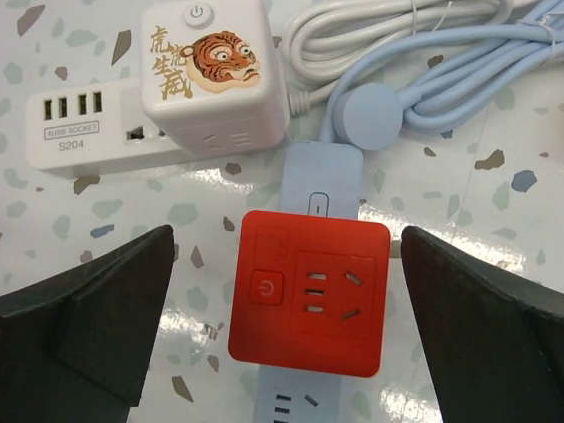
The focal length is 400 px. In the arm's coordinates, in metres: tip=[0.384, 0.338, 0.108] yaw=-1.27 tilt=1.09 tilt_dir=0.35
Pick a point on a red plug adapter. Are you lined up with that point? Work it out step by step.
Red plug adapter: at (312, 278)
Spot straight below the gripper: (287, 237)
Error right in the picture ~ 0.010 m
Error up in the picture ~ -0.016 m
Picture right, in the arm's axes = (cos(yaw), sin(yaw)) = (cos(-1.27), sin(-1.27)) = (0.296, -0.955)
Picture up, in the arm's axes = (-sin(yaw), cos(yaw)) = (0.955, 0.296)
Move = error right * picture right + error up * picture up = 0.010 * (0.296, -0.955) + (-0.016) * (0.955, 0.296) = (-0.012, -0.014) m
Goal = tip + move = (0.384, 0.338) + (-0.012, -0.014) = (0.372, 0.324) m
Distance to move = sqrt((-0.012)**2 + (-0.014)**2) = 0.018 m
Lined up (within 0.02 m)? 0.018 < 0.02, so yes
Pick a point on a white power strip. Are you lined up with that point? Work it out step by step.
White power strip: at (87, 130)
Spot straight below the gripper: (287, 237)
Error right in the picture ~ -0.123 m
Error up in the picture ~ 0.067 m
Picture right, in the arm's axes = (cos(yaw), sin(yaw)) = (cos(-1.27), sin(-1.27)) = (0.296, -0.955)
Picture up, in the arm's axes = (-sin(yaw), cos(yaw)) = (0.955, 0.296)
Move = error right * picture right + error up * picture up = -0.123 * (0.296, -0.955) + 0.067 * (0.955, 0.296) = (0.028, 0.137) m
Goal = tip + move = (0.384, 0.338) + (0.028, 0.137) = (0.412, 0.475) m
Distance to move = sqrt(0.028**2 + 0.137**2) = 0.140 m
Lined up (within 0.02 m)? 0.140 >= 0.02, so no
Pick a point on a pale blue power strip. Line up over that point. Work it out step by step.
Pale blue power strip: at (323, 172)
Spot straight below the gripper: (287, 237)
Error right in the picture ~ 0.015 m
Error up in the picture ~ 0.040 m
Picture right, in the arm's axes = (cos(yaw), sin(yaw)) = (cos(-1.27), sin(-1.27)) = (0.296, -0.955)
Picture up, in the arm's axes = (-sin(yaw), cos(yaw)) = (0.955, 0.296)
Move = error right * picture right + error up * picture up = 0.015 * (0.296, -0.955) + 0.040 * (0.955, 0.296) = (0.043, -0.002) m
Goal = tip + move = (0.384, 0.338) + (0.043, -0.002) = (0.427, 0.336) m
Distance to move = sqrt(0.043**2 + (-0.002)**2) = 0.043 m
Lined up to begin with (within 0.02 m)? 0.043 >= 0.02, so no
